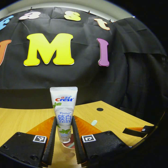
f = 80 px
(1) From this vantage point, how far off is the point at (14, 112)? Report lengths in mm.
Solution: ~283 mm
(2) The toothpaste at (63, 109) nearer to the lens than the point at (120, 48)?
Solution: yes
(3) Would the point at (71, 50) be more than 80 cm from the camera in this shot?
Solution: no
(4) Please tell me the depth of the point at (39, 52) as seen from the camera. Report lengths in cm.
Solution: ~37.3 cm
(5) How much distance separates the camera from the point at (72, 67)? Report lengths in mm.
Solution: ~494 mm
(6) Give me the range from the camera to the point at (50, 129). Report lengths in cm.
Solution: ~7.7 cm
